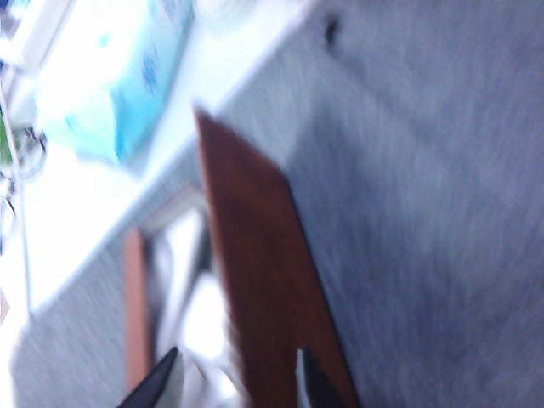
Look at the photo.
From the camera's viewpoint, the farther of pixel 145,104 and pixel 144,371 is pixel 145,104.
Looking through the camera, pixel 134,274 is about 7.5 in away.
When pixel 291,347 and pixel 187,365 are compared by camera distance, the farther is pixel 187,365.
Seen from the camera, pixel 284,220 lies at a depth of 6.1 in.
